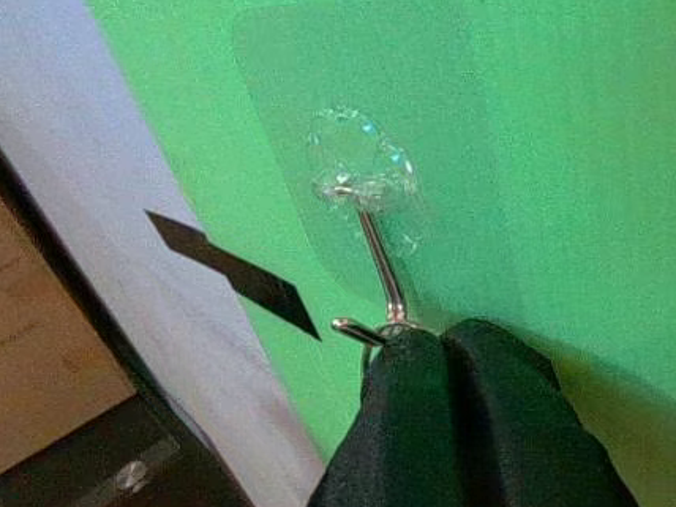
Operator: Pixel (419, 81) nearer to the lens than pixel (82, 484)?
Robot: Yes
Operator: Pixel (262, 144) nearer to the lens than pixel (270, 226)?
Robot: Yes
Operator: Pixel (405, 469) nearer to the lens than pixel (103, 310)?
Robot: Yes
